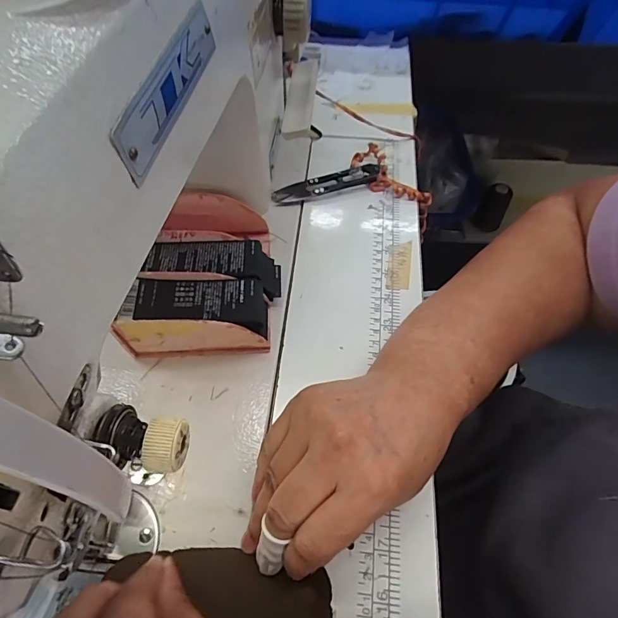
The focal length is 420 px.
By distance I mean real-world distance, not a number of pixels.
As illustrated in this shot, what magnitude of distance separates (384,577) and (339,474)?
0.084m

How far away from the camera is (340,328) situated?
328mm

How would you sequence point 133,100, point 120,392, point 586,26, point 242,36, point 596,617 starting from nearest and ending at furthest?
1. point 133,100
2. point 596,617
3. point 242,36
4. point 120,392
5. point 586,26

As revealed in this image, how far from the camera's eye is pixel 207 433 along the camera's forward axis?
28.1 cm

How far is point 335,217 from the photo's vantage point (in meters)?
0.389

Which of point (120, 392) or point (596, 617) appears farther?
point (120, 392)

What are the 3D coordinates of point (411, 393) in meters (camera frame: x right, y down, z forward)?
(0.059, 0.049, 0.245)

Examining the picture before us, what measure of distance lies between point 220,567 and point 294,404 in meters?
0.100

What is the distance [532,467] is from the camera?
271mm

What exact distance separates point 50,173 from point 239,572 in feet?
0.723

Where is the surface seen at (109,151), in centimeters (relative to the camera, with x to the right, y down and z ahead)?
(-6.6, -5.2, 14.0)

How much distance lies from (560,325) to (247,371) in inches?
9.07

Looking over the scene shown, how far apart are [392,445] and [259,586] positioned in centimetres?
10.8

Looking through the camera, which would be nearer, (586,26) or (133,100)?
(133,100)

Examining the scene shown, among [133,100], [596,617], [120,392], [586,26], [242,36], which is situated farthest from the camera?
[586,26]

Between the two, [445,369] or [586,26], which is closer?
[445,369]

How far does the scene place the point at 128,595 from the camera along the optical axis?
0.630ft

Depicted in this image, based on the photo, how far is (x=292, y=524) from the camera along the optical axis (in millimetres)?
206

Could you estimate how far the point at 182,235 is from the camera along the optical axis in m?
0.317

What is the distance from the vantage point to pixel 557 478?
0.825ft

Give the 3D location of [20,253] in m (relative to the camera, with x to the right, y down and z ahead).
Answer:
(-0.074, -0.014, 0.109)

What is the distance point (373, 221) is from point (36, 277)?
31.3cm

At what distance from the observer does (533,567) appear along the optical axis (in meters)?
0.237
